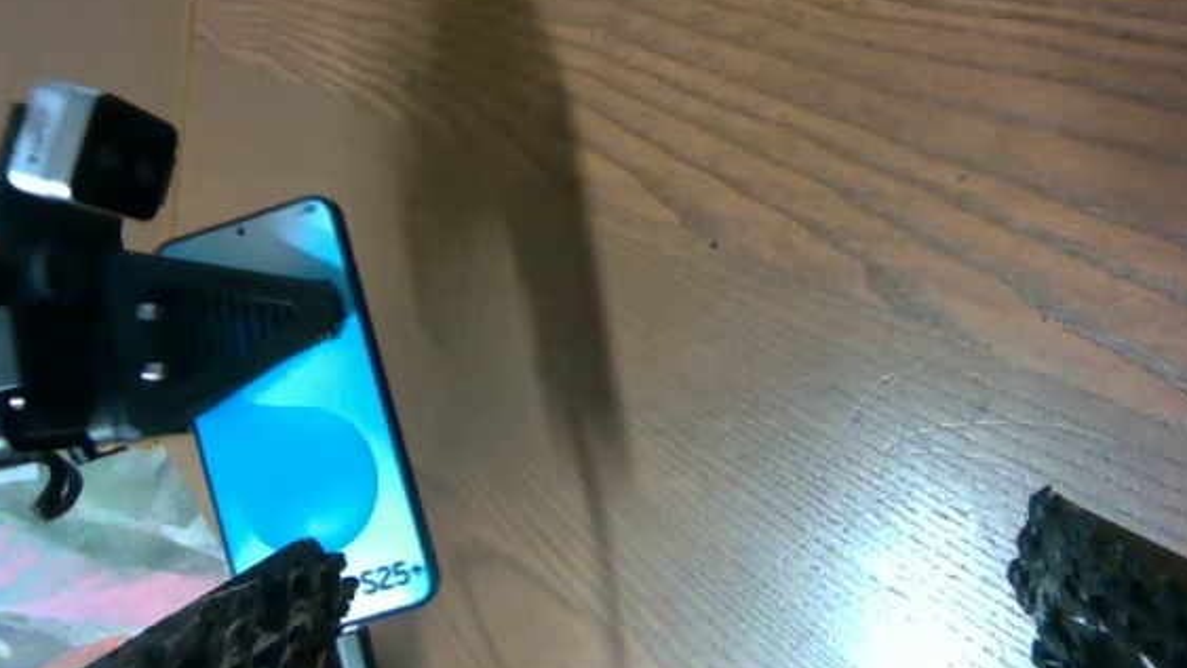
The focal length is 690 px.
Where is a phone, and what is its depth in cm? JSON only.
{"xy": [302, 405], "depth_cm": 24.9}
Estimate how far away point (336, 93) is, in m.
0.465
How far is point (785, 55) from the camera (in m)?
0.237
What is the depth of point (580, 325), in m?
0.308
